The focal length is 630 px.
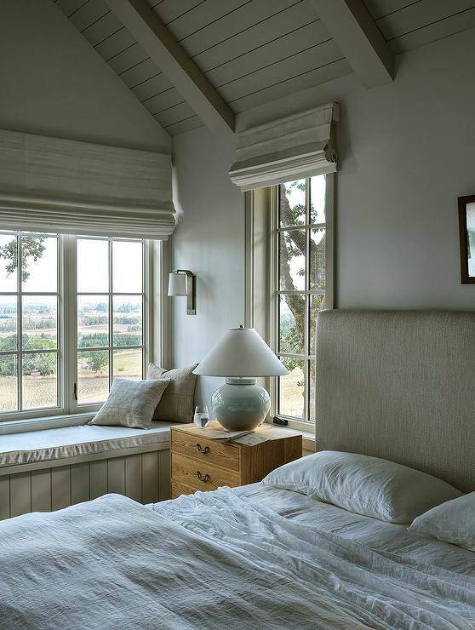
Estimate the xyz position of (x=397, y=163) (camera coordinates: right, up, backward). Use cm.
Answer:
(74, 70, -291)

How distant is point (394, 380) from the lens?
2.78 meters

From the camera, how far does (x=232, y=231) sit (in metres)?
3.90

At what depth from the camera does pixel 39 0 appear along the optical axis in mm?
3930

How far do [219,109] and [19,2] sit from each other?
4.61 feet

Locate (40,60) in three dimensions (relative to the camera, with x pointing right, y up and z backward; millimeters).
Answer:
(-1236, 1599, -3938)

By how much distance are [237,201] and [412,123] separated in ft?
4.26

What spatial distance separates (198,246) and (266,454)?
1619 mm

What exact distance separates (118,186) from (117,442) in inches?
66.7

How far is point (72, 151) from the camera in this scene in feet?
13.2

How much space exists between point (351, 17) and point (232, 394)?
1884 mm

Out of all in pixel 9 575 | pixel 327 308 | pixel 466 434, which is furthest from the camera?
pixel 327 308

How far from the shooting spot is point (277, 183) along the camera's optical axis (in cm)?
351

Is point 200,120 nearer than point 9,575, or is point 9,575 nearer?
point 9,575

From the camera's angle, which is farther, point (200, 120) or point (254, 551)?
point (200, 120)

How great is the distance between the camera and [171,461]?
359 cm

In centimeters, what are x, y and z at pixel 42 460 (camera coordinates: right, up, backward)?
(-107, -79, -343)

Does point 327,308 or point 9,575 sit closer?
point 9,575

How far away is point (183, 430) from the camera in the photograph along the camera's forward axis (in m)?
3.48

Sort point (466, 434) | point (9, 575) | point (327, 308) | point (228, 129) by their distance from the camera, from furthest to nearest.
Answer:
point (228, 129) → point (327, 308) → point (466, 434) → point (9, 575)

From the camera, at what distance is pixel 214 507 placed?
8.02 feet

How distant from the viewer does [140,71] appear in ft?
13.3

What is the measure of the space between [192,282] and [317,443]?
5.11 ft
